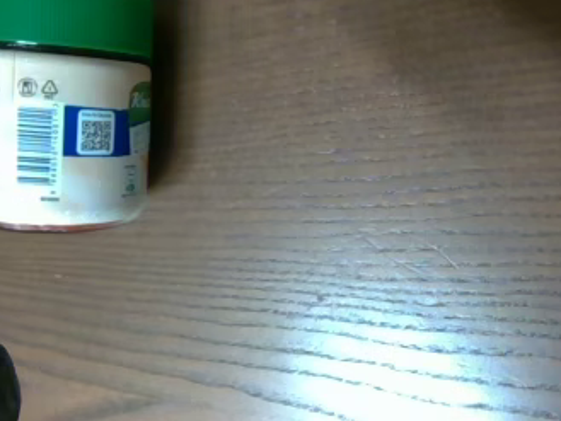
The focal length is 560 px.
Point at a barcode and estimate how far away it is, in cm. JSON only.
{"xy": [38, 120], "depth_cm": 17.6}
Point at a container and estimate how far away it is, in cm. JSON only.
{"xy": [57, 29], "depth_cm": 17.5}
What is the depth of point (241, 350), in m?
0.231
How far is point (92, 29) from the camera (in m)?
0.180
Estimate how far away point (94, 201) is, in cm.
18.4
